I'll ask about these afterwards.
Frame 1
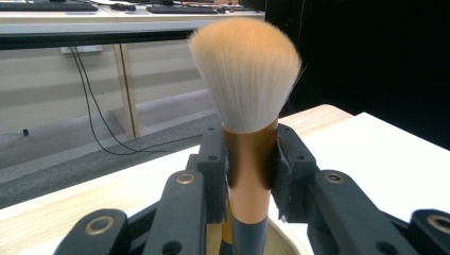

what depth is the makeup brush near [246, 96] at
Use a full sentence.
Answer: The range from the camera to the makeup brush near [246, 96] is 7.4 centimetres.
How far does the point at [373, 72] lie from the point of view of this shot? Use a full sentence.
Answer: The camera sees the point at [373, 72] at a depth of 100.1 centimetres.
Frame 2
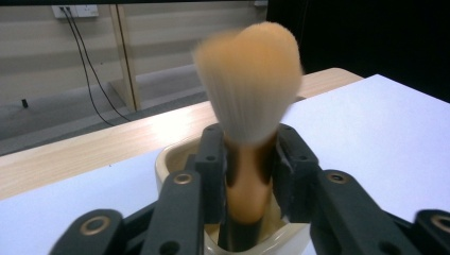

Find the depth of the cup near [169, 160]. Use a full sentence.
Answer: The camera depth at the cup near [169, 160] is 13.6 centimetres.
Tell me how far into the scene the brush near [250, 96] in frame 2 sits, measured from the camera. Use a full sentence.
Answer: The brush near [250, 96] in frame 2 appears at a camera distance of 7.4 centimetres.
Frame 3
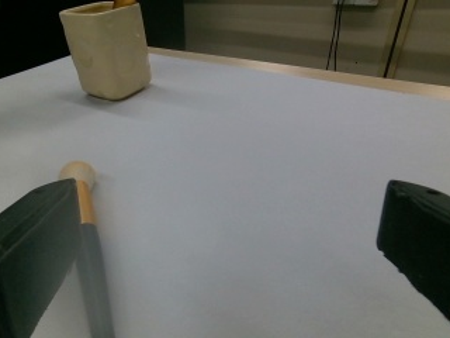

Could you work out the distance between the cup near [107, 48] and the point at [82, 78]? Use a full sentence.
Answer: As the crow flies, the cup near [107, 48] to the point at [82, 78] is 6.9 centimetres.
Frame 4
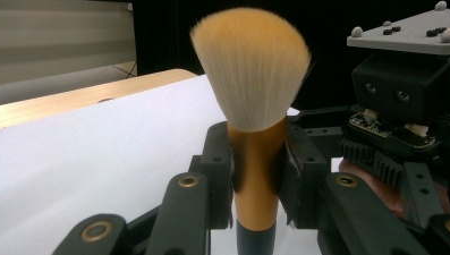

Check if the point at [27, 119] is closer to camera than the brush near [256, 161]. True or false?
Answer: False.
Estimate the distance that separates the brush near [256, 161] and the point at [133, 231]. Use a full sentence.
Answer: The 3D distance between the brush near [256, 161] and the point at [133, 231] comes to 4.3 centimetres.
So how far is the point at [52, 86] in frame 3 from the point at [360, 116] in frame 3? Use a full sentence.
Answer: The actual distance between the point at [52, 86] in frame 3 and the point at [360, 116] in frame 3 is close to 43.8 centimetres.
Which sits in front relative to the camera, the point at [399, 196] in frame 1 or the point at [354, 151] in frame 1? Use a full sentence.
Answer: Looking at the point at [399, 196] in frame 1 and the point at [354, 151] in frame 1, the camera sits closer to the point at [399, 196] in frame 1.
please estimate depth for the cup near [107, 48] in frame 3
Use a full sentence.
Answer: Looking through the camera, the cup near [107, 48] in frame 3 is about 35.5 centimetres away.
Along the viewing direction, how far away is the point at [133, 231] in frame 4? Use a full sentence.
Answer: Seen from the camera, the point at [133, 231] in frame 4 lies at a depth of 6.4 centimetres.
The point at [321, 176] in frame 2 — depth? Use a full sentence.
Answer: In camera coordinates, the point at [321, 176] in frame 2 has a depth of 7.1 centimetres.
